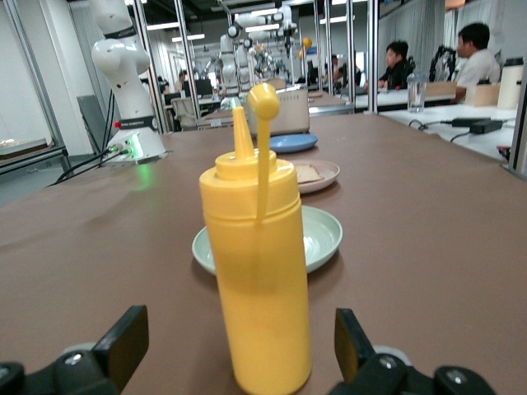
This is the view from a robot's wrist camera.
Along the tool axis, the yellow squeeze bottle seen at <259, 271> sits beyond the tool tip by 0.026 m.
